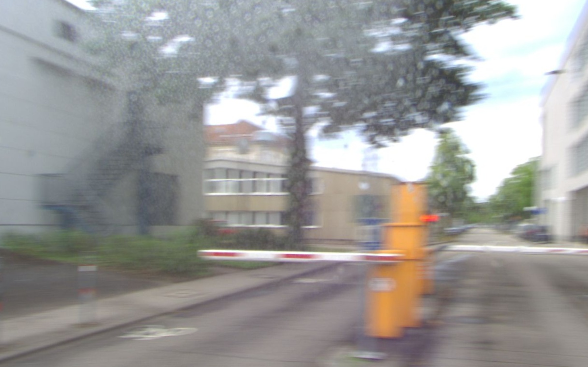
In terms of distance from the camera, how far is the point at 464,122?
782 inches

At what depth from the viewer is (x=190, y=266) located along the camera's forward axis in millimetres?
11828

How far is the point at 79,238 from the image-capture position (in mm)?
13603

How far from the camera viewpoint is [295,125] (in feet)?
59.1

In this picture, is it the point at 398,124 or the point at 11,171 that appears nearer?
the point at 11,171

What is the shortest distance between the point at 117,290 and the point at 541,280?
10510 mm

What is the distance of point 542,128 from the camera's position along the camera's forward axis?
2569 inches

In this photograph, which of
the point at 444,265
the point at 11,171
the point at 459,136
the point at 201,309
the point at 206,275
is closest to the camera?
the point at 201,309

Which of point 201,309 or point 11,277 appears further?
point 11,277

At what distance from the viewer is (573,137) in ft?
143

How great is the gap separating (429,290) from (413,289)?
3.40 meters

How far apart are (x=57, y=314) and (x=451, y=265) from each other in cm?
1321

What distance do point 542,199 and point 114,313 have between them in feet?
224

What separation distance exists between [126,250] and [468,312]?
8082mm

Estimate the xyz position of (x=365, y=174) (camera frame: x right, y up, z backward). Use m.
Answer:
(5.36, 0.67, -35.08)

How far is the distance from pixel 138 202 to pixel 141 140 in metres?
2.48

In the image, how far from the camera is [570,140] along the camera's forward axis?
4516 cm

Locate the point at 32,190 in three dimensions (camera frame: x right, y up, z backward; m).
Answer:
(-8.43, -0.23, -15.97)

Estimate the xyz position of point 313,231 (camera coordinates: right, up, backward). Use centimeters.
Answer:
(154, -356, -3630)

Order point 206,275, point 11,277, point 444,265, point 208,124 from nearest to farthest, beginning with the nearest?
1. point 11,277
2. point 206,275
3. point 444,265
4. point 208,124

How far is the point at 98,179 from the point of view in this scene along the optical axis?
53.5ft

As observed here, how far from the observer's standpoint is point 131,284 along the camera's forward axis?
10.2m

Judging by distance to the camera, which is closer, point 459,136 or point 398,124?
point 398,124
